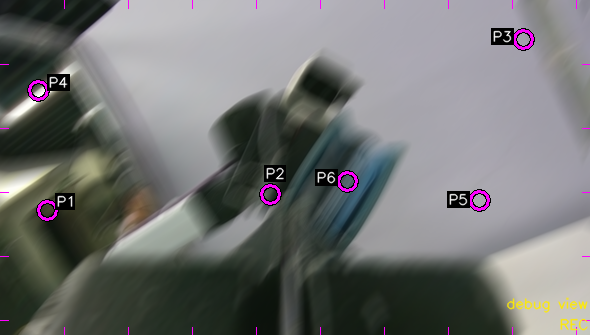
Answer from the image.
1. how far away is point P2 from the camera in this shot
about 21.2 cm
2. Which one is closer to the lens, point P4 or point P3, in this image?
point P3
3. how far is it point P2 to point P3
about 65.1 cm
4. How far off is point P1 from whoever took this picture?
about 508.7 cm
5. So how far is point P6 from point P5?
about 63.4 cm
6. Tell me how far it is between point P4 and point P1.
about 328.5 cm
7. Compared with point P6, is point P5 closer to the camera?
no
